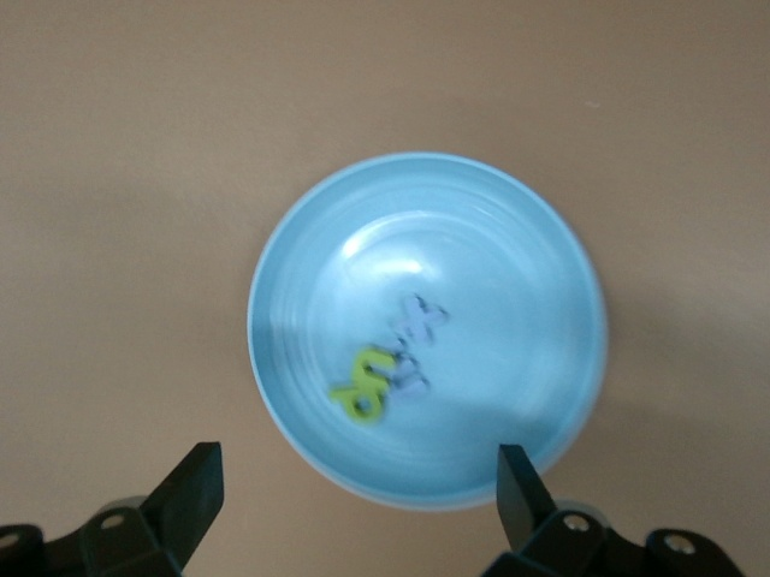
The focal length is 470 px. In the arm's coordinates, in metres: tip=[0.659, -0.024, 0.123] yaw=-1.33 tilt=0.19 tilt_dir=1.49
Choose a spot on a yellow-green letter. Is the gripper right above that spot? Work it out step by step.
Yellow-green letter: at (365, 386)
Spot straight below the gripper: (407, 389)
Gap right in the picture ~ -0.025 m
Gap up in the picture ~ 0.002 m
Picture right, in the arm's axes = (cos(yaw), sin(yaw)) = (cos(-1.33), sin(-1.33)) = (0.238, -0.971)
Picture up, in the arm's axes = (-sin(yaw), cos(yaw)) = (0.971, 0.238)
Move = gap right * picture right + gap up * picture up = -0.025 * (0.238, -0.971) + 0.002 * (0.971, 0.238) = (-0.004, 0.025) m
New position = tip + move = (0.659, -0.024) + (-0.004, 0.025) = (0.655, 0.001) m
Length of the move = sqrt((-0.004)**2 + 0.025**2) = 0.025 m
Lined up (within 0.02 m)? 0.025 >= 0.02, so no
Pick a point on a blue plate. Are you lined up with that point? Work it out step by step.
Blue plate: at (507, 239)
Spot straight below the gripper: (407, 389)
Gap right in the picture ~ 0.060 m
Gap up in the picture ~ 0.088 m
Picture right, in the arm's axes = (cos(yaw), sin(yaw)) = (cos(-1.33), sin(-1.33)) = (0.238, -0.971)
Picture up, in the arm's axes = (-sin(yaw), cos(yaw)) = (0.971, 0.238)
Move = gap right * picture right + gap up * picture up = 0.060 * (0.238, -0.971) + 0.088 * (0.971, 0.238) = (0.100, -0.037) m
New position = tip + move = (0.659, -0.024) + (0.100, -0.037) = (0.759, -0.061) m
Length of the move = sqrt(0.100**2 + (-0.037)**2) = 0.107 m
Lined up (within 0.02 m)? 0.107 >= 0.02, so no
